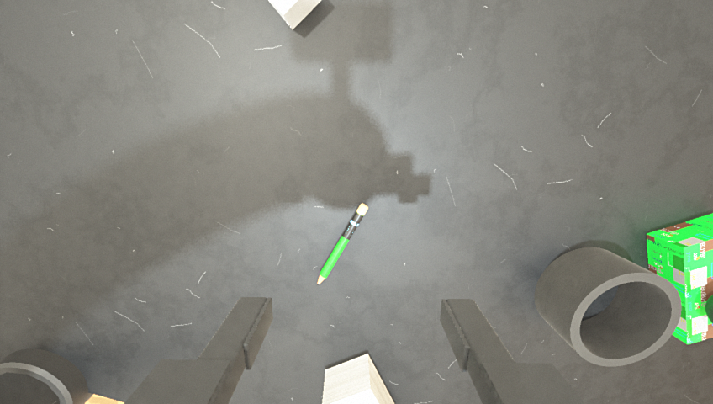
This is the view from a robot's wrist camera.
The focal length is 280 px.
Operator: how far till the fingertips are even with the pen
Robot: 120mm.
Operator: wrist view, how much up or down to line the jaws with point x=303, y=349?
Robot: Down: 140mm.
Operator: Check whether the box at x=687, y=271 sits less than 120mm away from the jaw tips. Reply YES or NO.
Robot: NO.
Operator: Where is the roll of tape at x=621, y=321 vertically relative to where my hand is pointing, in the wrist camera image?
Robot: Down: 96mm.
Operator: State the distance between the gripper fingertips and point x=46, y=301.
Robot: 333mm.
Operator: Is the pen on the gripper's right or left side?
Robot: Left.
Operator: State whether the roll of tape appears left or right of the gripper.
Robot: Right.
